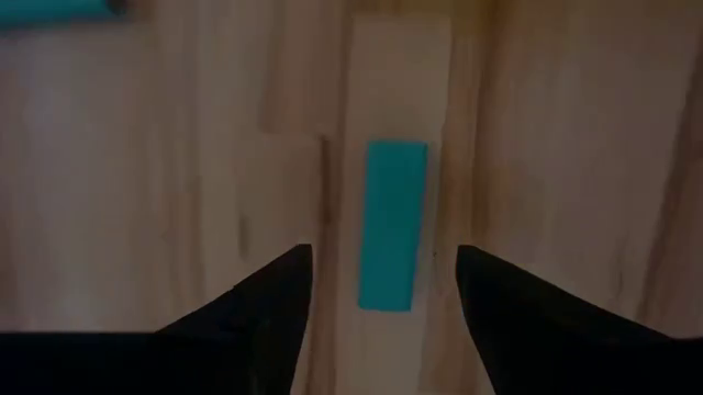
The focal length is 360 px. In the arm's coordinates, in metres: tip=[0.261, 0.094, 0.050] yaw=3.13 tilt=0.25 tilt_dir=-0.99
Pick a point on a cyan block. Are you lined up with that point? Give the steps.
Cyan block: pixel (392, 224)
Spot straight below the gripper: (392, 228)
Offset right in the image ≈ 0.000 m
Offset up in the image ≈ 0.002 m
Image right, in the arm's axes = (cos(yaw), sin(yaw)) = (cos(3.13), sin(3.13)) = (-1.000, 0.012)
Image up, in the arm's axes = (-sin(yaw), cos(yaw)) = (-0.012, -1.000)
Move = offset right · image right + offset up · image up = 0.000 · (-1.000, 0.012) + 0.002 · (-0.012, -1.000) = (0.000, -0.002) m
Target = tip + move = (0.261, 0.094) + (0.000, -0.002) = (0.261, 0.092) m
Length of the move = √(0.000² + (-0.002)²) = 0.002 m
Lined up (within 0.02 m)? 0.002 < 0.02, so yes
